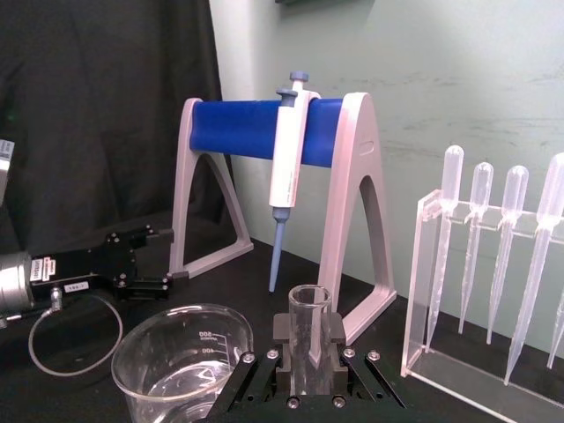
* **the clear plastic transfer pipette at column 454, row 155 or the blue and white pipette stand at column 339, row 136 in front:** The clear plastic transfer pipette
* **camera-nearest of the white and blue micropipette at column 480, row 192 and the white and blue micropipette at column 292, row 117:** The white and blue micropipette at column 480, row 192
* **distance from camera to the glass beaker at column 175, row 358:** 28.9 cm
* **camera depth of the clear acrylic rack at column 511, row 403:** 31.3 cm
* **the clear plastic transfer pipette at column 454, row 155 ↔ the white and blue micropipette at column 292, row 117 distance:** 15.4 cm
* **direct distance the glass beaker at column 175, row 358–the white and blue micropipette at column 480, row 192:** 28.3 cm
